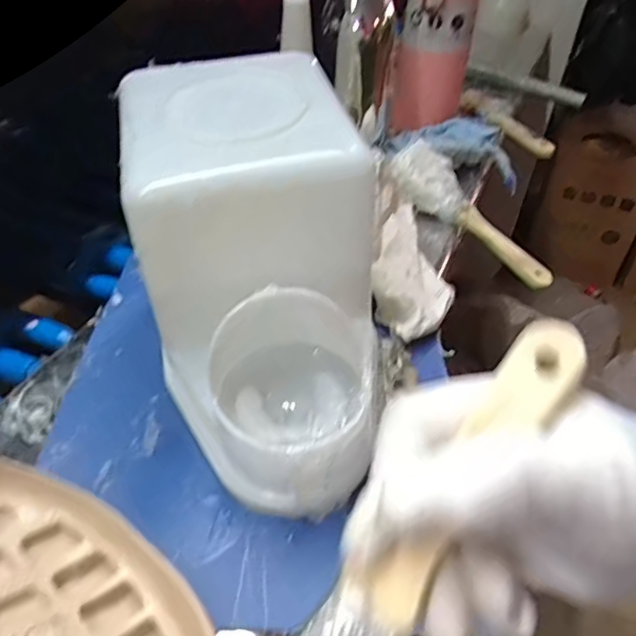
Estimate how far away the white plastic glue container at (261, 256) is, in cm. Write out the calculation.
Edge pixels: (247, 55), (262, 512)
Actual size parallel to the image plane ≈ 26.8 cm
Apparent size = √((262 - 247)² + (512 - 55)²) = 457 px
Focal length ≈ 580 px
Depth = focal length × actual size / apparent size = 580 × 26.8 / 457 = 34.0 cm
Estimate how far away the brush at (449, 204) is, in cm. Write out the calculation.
Edge pixels: (396, 154), (552, 279)
Actual size parallel to the image plane ≈ 19.2 cm
Apparent size = √((552 - 396)² + (279 - 154)²) = 200 px
Depth = focal length × actual size / apparent size = 580 × 19.2 / 200 = 55.7 cm
